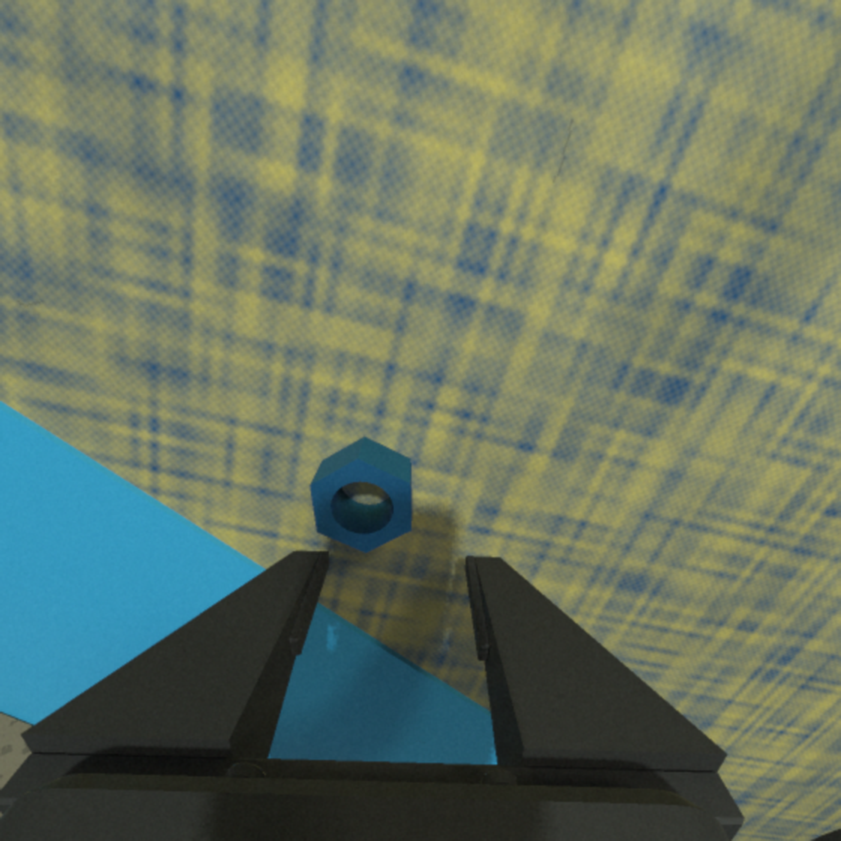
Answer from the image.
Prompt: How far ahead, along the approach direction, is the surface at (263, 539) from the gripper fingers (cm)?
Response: 1.0cm

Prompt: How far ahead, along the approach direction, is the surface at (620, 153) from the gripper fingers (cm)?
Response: 1.1cm

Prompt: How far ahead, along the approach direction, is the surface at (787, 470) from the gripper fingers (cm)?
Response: 1.3cm

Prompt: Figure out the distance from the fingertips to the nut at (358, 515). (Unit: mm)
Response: 17mm

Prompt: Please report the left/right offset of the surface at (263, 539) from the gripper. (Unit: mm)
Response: left by 43mm

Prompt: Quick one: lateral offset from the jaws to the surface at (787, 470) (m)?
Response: right by 0.116m

